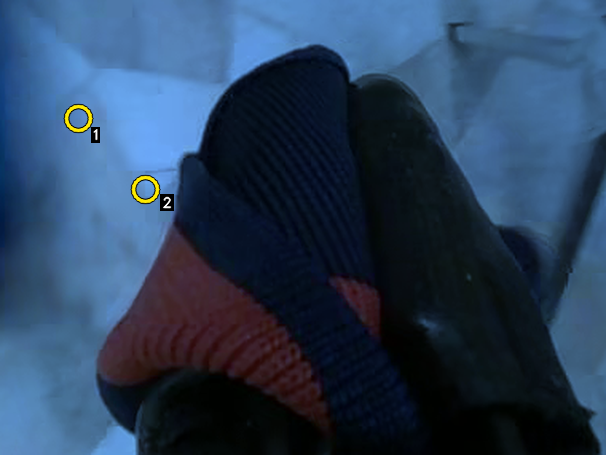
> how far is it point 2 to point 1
approximately 12.8 centimeters
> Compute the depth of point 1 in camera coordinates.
approximately 78.6 centimeters
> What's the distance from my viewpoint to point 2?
approximately 76.0 centimeters
